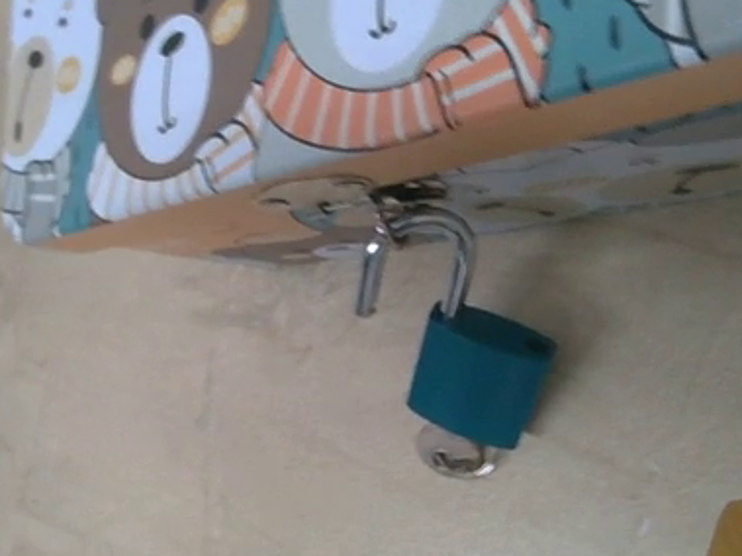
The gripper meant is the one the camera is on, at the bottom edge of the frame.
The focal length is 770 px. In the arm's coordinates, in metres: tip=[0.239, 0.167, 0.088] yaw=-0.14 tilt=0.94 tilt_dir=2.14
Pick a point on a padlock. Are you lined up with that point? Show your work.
Padlock: at (484, 367)
Where the gripper would land if lowered straight down: (587, 490)
Offset right in the picture ≈ -0.009 m
Offset up in the picture ≈ 0.023 m
Picture right, in the arm's axes = (cos(yaw), sin(yaw)) = (cos(-0.14), sin(-0.14)) = (0.990, -0.140)
Picture up, in the arm's axes = (-sin(yaw), cos(yaw)) = (0.140, 0.990)
Move = offset right × picture right + offset up × picture up = -0.009 × (0.990, -0.140) + 0.023 × (0.140, 0.990) = (-0.006, 0.024) m
Goal = tip + move = (0.239, 0.167) + (-0.006, 0.024) = (0.233, 0.191) m
Length of the move = √((-0.006)² + 0.024²) = 0.025 m
Lined up (within 0.02 m)? 0.025 ≥ 0.02, so no
